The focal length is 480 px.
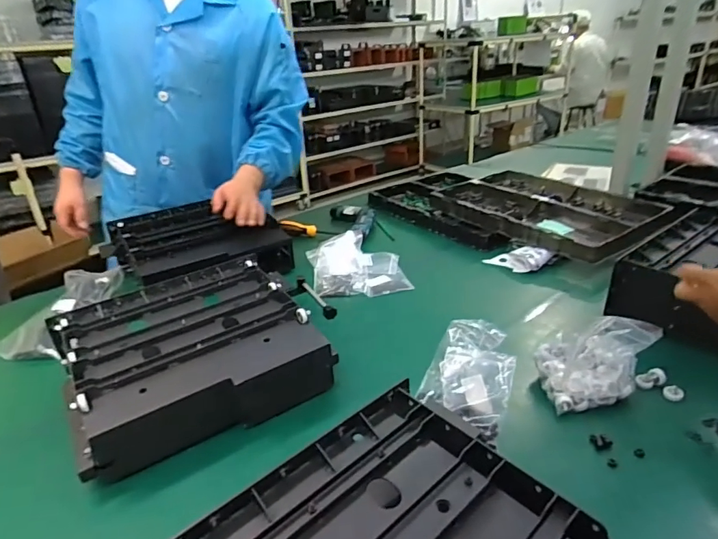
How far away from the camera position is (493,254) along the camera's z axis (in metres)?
1.091

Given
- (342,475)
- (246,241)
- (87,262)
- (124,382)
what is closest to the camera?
(342,475)

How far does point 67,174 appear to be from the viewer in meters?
1.246

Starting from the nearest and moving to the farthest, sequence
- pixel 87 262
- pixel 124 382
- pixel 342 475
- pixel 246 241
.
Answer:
pixel 342 475
pixel 124 382
pixel 246 241
pixel 87 262

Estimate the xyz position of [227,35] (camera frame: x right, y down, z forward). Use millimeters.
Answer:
(-300, -533, 1082)

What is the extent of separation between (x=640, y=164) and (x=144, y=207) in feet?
4.581

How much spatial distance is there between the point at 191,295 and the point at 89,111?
0.738m

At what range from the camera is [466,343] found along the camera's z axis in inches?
27.25

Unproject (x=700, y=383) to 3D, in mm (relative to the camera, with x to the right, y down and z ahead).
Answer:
(474, 158, 660)

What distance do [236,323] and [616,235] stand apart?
0.805 m

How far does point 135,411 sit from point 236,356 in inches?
5.53

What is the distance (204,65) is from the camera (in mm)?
1087

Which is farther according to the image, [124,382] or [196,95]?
[196,95]

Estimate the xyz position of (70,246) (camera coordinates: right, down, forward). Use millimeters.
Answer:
(-1258, -100, 2069)

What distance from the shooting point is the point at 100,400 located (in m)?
0.586

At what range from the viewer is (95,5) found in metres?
1.052

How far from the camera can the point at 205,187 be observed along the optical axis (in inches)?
49.24

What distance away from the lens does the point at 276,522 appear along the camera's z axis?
40.8 centimetres

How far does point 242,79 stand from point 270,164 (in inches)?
8.39

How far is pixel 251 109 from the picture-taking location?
1.192m

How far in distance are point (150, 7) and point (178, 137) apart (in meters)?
0.275

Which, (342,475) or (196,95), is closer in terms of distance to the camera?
(342,475)
